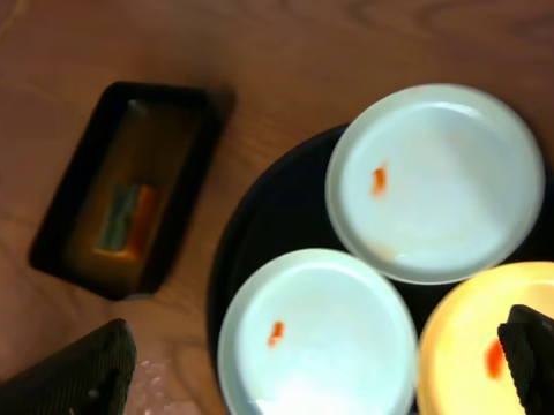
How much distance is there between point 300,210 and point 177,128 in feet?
0.726

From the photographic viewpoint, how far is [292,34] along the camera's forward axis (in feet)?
1.593

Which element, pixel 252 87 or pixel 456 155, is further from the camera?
pixel 252 87

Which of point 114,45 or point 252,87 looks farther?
point 114,45

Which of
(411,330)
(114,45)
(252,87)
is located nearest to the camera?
(411,330)

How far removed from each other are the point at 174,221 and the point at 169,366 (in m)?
0.156

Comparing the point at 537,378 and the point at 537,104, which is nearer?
the point at 537,378

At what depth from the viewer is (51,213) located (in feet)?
1.661

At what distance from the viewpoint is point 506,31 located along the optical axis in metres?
0.373

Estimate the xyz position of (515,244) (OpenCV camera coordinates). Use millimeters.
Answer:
(193, 30, 286)

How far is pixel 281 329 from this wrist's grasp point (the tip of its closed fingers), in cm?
28.3

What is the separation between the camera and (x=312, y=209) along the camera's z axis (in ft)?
1.291

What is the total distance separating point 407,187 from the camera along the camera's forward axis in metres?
0.351

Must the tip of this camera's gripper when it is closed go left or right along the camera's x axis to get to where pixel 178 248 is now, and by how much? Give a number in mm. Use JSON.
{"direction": "left", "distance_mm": 123}

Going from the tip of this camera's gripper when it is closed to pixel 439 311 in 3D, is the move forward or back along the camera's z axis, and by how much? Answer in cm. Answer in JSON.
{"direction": "forward", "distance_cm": 20.3}

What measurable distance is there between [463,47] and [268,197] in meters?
0.267

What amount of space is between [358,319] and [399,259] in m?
0.067

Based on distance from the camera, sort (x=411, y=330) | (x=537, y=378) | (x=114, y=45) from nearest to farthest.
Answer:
(x=537, y=378), (x=411, y=330), (x=114, y=45)

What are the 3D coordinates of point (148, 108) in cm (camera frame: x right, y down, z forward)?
(-18.0, -13.9, 54.3)

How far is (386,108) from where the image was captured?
36.1 centimetres

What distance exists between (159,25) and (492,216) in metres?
0.551

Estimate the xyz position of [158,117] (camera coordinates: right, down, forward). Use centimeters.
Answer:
(-16.1, -12.5, 53.0)

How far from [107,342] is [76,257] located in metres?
0.476

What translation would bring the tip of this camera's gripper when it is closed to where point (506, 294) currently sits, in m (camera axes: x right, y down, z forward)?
(0.177, 0.036, 0.192)

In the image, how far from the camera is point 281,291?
377 millimetres

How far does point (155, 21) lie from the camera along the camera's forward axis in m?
0.606

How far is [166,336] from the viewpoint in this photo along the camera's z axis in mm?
423
